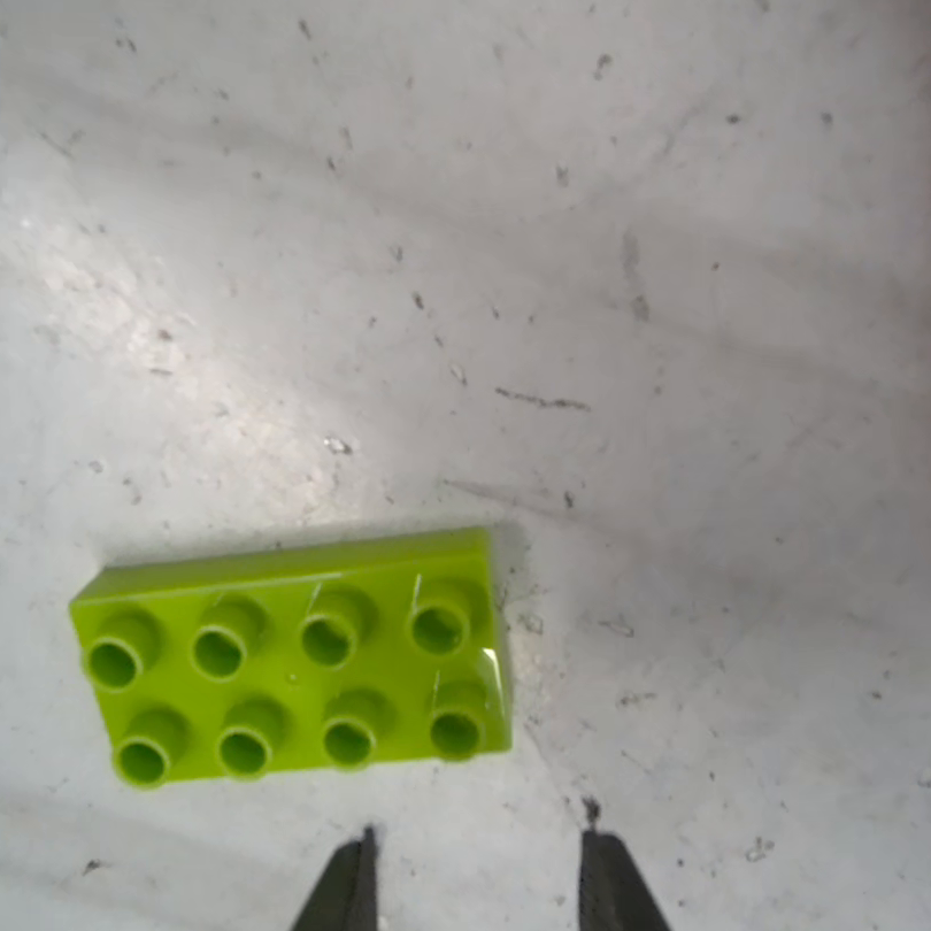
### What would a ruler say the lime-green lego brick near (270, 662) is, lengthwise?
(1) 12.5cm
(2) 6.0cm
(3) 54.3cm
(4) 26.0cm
(2)

